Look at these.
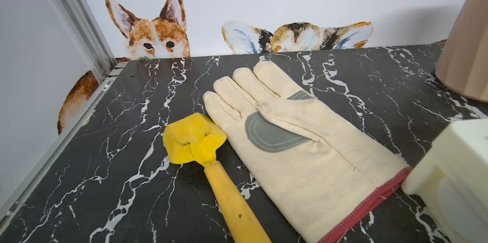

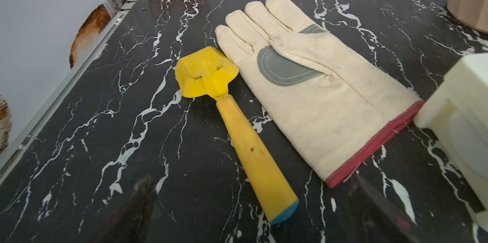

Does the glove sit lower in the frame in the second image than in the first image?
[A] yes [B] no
B
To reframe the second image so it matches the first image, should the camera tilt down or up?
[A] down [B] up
B
